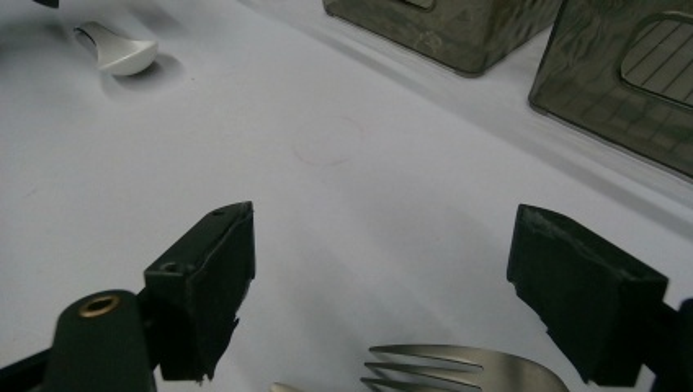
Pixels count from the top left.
(1) Has pixel (468, 356) got more than 20 centimeters of space between it and the camera?
Solution: no
(2) Estimate depth: the metal fork at pixel (507, 371). In centimeters, please.
Solution: 11.5 centimeters
(3) Please determine how far apart the metal fork at pixel (507, 371) and pixel (303, 270) are. In centimeters, please.
Solution: 8.2 centimeters
(4) Hey, which is nearer the camera, pixel (515, 95) or pixel (69, 57)?
Solution: pixel (515, 95)
(5) How far away from the viewer does pixel (303, 270) sit? In centimeters, please.
Solution: 14.8 centimeters
(6) Give me the range from the camera to pixel (590, 281). In centimeters, please.
Solution: 6.7 centimeters
